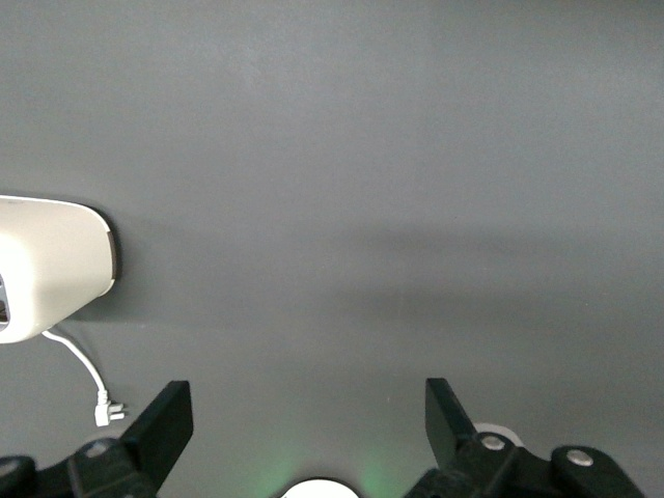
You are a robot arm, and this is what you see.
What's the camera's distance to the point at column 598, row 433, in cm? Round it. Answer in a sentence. From the viewpoint of this photo, the point at column 598, row 433 is 62 cm away.
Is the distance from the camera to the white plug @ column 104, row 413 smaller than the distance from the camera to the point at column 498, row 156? Nope.
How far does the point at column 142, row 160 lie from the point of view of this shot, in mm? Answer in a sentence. The z-distance from the camera to the point at column 142, row 160 is 524 mm.
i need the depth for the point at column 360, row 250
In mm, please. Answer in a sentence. The distance between the lens and the point at column 360, row 250 is 550 mm.
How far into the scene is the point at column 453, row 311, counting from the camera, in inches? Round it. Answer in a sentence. The point at column 453, row 311 has a depth from the camera of 23 in.
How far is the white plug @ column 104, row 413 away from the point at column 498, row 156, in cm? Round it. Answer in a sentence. The Euclidean distance from the white plug @ column 104, row 413 to the point at column 498, row 156 measures 69 cm.
